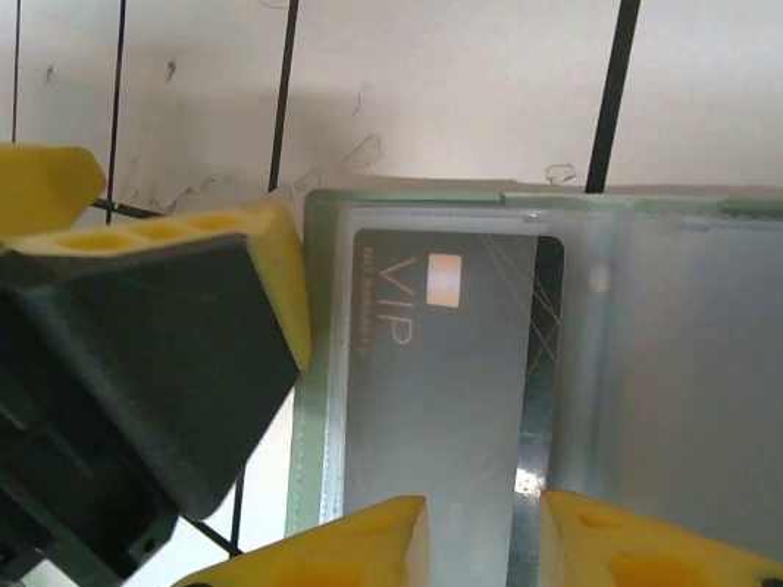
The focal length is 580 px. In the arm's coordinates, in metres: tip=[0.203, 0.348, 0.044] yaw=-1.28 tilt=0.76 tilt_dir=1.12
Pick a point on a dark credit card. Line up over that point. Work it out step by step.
Dark credit card: at (456, 322)
Going straight down, the gripper lands at: (561, 482)
Gap right in the image ≈ -0.023 m
Gap up in the image ≈ 0.033 m
Image right, in the arm's axes = (cos(yaw), sin(yaw)) = (cos(-1.28), sin(-1.28)) = (0.287, -0.958)
Image up, in the arm's axes = (-sin(yaw), cos(yaw)) = (0.958, 0.287)
Move = gap right × image right + gap up × image up = -0.023 × (0.287, -0.958) + 0.033 × (0.958, 0.287) = (0.025, 0.032) m
New position = tip + move = (0.203, 0.348) + (0.025, 0.032) = (0.228, 0.380) m
Length of the move = √(0.025² + 0.032²) = 0.041 m
Lined up before moving (within 0.02 m)? 0.041 ≥ 0.02, so no
